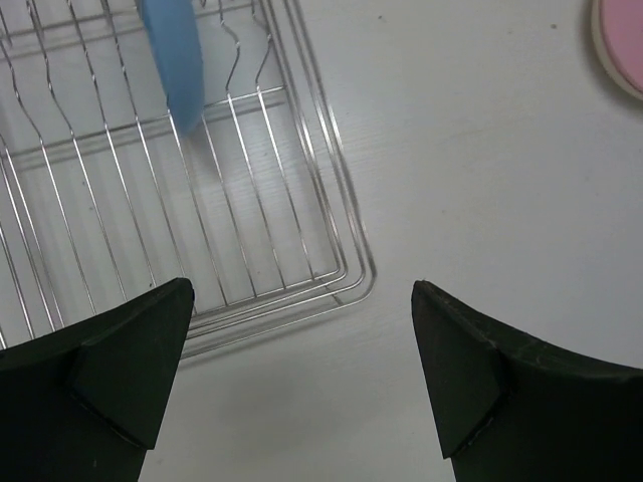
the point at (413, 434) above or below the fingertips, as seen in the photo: below
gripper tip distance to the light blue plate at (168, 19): 18.2 centimetres
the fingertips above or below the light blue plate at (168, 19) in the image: below
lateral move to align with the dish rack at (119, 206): left 19.3 centimetres
